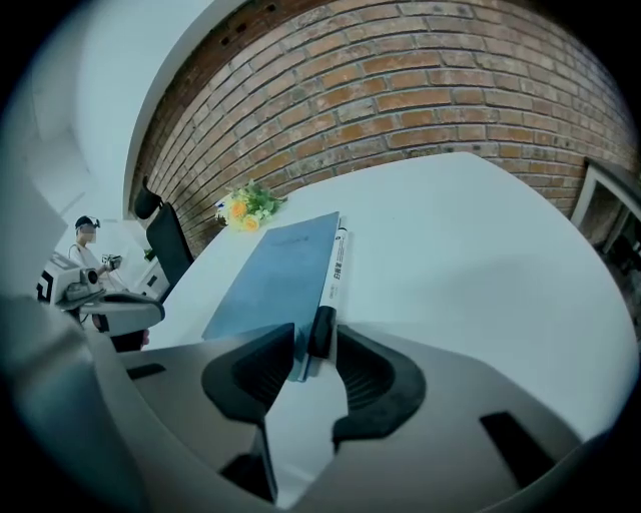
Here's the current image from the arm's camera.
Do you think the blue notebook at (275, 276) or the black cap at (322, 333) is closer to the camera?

the black cap

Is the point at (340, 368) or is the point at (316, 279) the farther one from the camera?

the point at (316, 279)

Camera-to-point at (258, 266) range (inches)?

about 8.4 inches

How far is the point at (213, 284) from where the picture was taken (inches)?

about 9.8 inches

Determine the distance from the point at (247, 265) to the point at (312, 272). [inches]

about 5.1 inches

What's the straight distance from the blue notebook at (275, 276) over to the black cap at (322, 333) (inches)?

about 3.0 inches

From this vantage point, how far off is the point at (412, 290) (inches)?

about 4.6 inches

